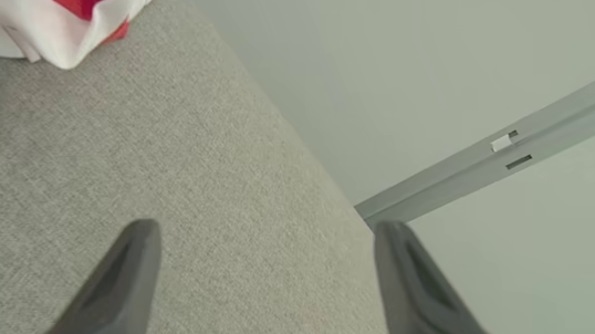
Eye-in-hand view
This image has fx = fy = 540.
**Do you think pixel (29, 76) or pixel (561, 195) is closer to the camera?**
pixel (29, 76)

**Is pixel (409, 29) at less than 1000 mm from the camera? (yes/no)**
Yes.

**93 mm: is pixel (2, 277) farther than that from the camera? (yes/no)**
Yes.

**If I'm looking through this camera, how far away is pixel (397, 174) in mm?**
809

